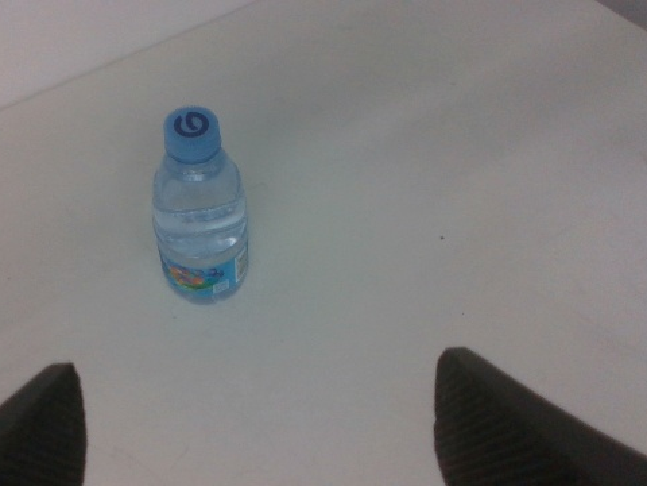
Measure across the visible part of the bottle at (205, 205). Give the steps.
Real size ≈ 5.9 cm
Edges: (154, 205), (245, 205)
Apparent size = 245 − 154 = 91 px
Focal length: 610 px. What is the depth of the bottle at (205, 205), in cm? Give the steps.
Distance from the camera = focal length × real size ÷ apparent size = 610 × 5.9 ÷ 91 = 39.5 cm
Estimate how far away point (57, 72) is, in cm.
58.8
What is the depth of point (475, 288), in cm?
46.9
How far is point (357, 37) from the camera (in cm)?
64.4
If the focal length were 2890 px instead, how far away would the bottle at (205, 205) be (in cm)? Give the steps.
Distance from the camera = focal length × real size ÷ apparent size = 2890 × 5.9 ÷ 91 = 187.4 cm
